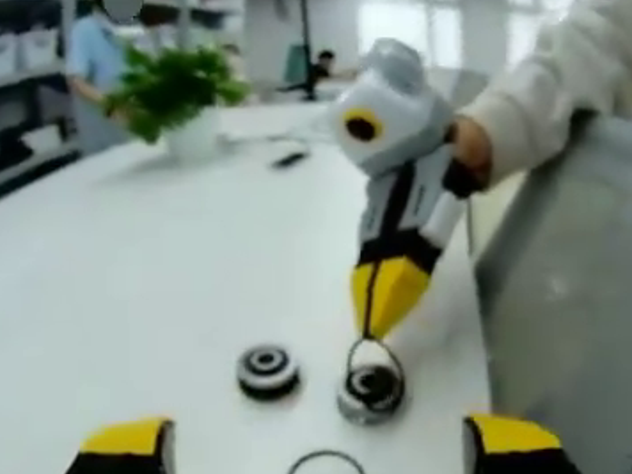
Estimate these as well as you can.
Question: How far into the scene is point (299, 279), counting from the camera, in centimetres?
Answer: 37.4 cm

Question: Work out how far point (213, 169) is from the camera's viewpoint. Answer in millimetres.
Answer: 800 mm

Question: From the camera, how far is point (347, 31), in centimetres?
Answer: 461.8 cm

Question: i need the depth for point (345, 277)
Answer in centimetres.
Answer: 37.2 cm

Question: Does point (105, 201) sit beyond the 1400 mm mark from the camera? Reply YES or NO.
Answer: NO

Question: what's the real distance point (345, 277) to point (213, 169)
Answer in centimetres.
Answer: 53.1 cm

